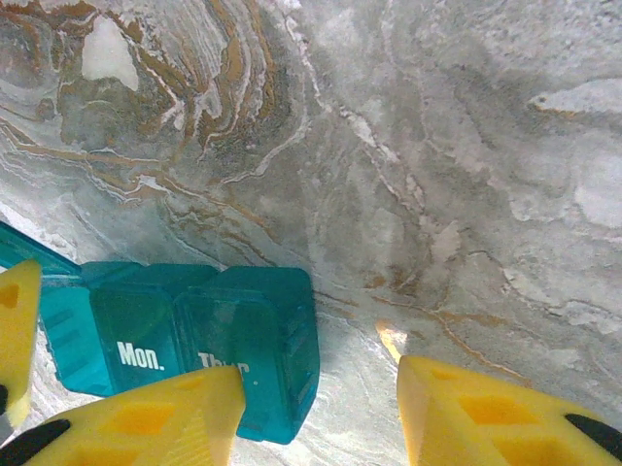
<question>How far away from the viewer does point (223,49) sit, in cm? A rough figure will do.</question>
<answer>about 9 cm</answer>
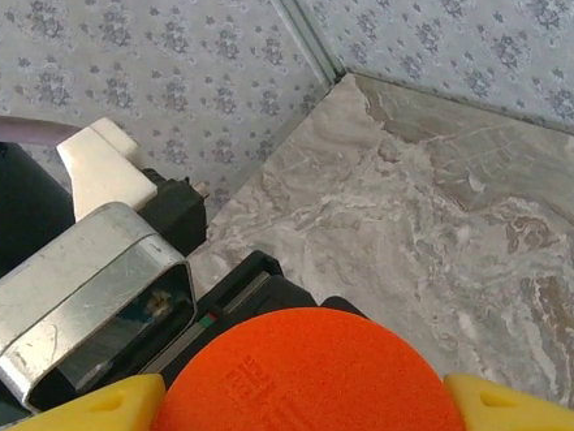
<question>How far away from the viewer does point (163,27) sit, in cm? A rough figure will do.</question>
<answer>about 73 cm</answer>
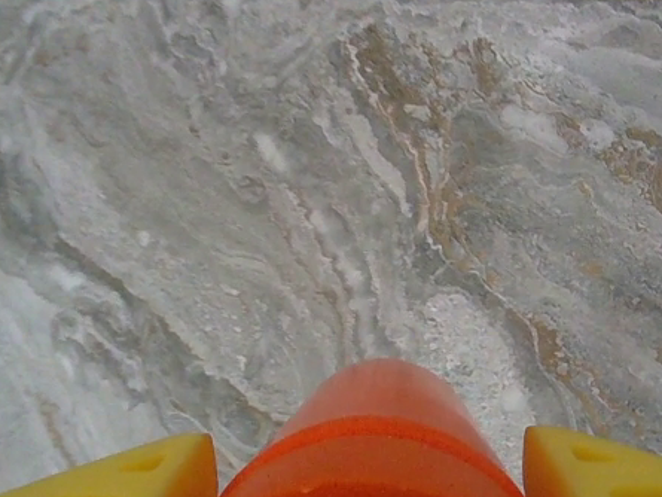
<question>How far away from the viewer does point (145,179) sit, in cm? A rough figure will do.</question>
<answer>about 41 cm</answer>
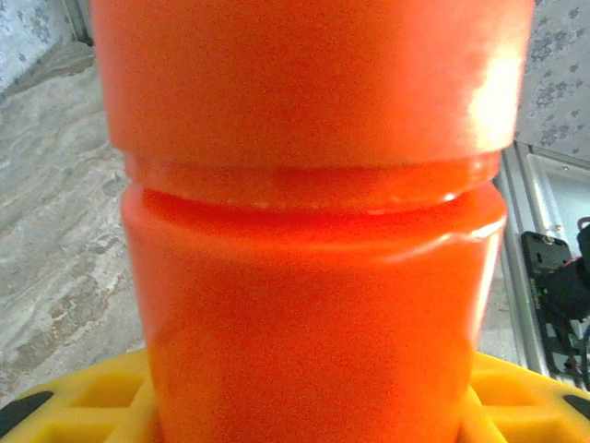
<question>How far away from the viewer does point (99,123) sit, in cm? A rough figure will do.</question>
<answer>about 49 cm</answer>
